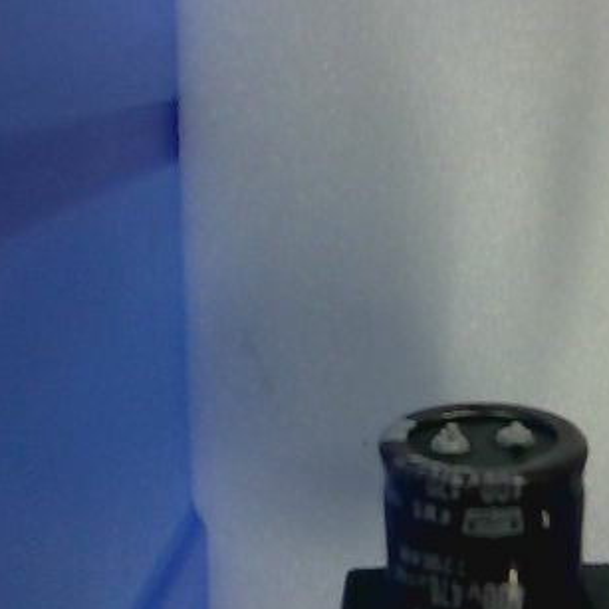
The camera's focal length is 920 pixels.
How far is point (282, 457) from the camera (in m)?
0.187
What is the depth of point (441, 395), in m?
0.182
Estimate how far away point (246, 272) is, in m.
0.178
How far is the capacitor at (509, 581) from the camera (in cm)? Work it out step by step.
True span ≈ 2.7 cm
Opposite edges: (389, 581), (578, 581)
Span in pixels = 578 − 389 = 189 px
Distance = focal length × true span / span in pixels = 920 × 2.7 / 189 = 13.1 cm
